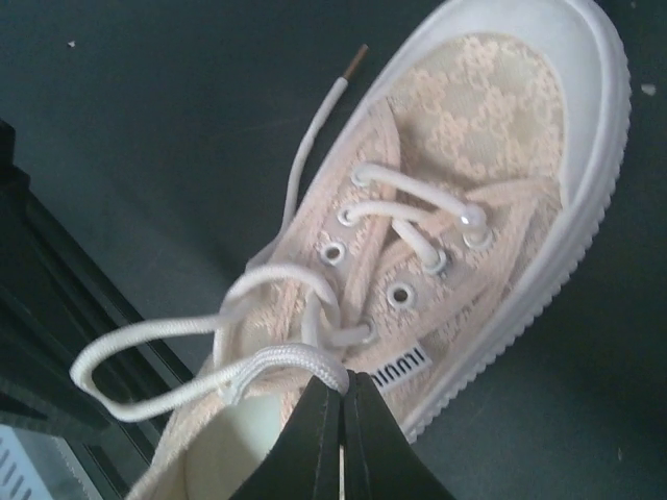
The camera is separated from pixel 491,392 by 164 millimeters.
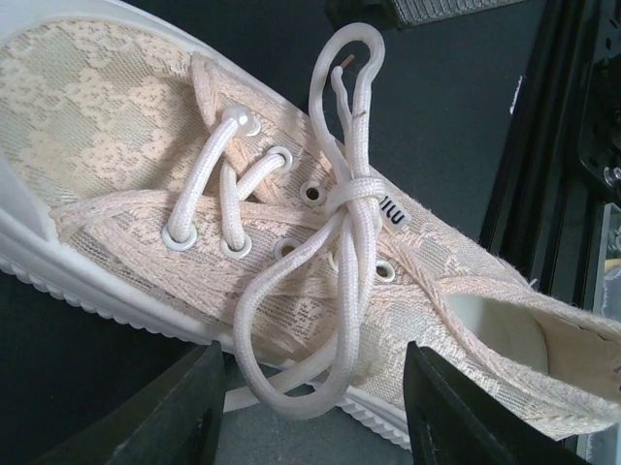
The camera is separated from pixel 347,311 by 98 millimeters.
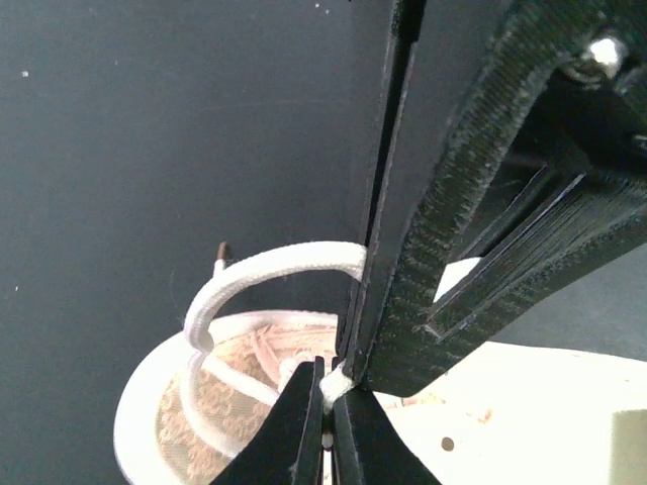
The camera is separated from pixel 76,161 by 323 millimeters.
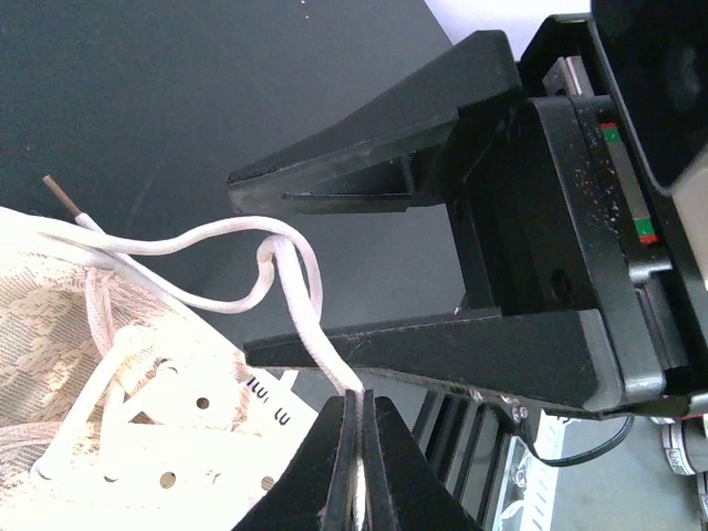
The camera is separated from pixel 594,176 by 94 millimeters.
